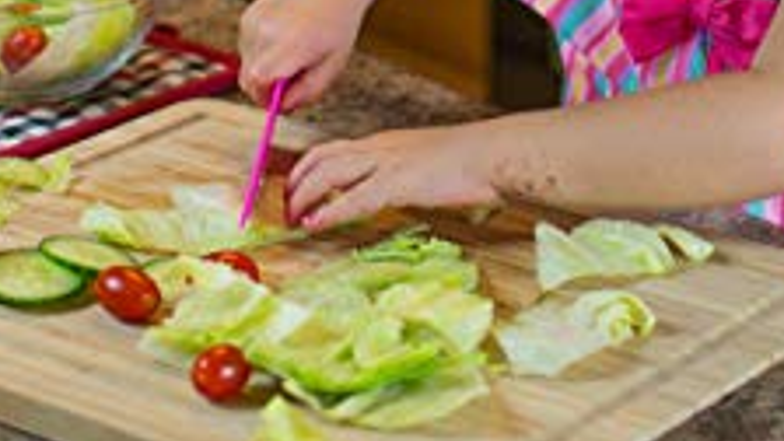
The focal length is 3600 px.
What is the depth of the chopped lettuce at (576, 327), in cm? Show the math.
Opposite edges: (503, 361), (644, 300)
True size ~ 6.0 cm
Size in pixels = sqrt((644 - 503)**2 + (361 - 300)**2) = 154 px
Distance = focal length * true size / size in pixels = 3600 * 6.0 / 154 = 140.3 cm
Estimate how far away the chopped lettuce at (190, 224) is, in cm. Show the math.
Opposite edges: (84, 232), (302, 233)
True size ~ 9.2 cm
Size in pixels = sqrt((302 - 84)**2 + (233 - 232)**2) = 218 px
Distance = focal length * true size / size in pixels = 3600 * 9.2 / 218 = 151.9 cm
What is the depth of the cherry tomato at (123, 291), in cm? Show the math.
Opposite edges: (92, 294), (162, 295)
True size ~ 2.7 cm
Size in pixels = sqrt((162 - 92)**2 + (295 - 294)**2) = 70 px
Distance = focal length * true size / size in pixels = 3600 * 2.7 / 70 = 138.9 cm
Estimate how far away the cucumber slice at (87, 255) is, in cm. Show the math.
Opposite edges: (37, 247), (137, 266)
True size ~ 4.1 cm
Size in pixels = sqrt((137 - 37)**2 + (266 - 247)**2) = 102 px
Distance = focal length * true size / size in pixels = 3600 * 4.1 / 102 = 144.7 cm
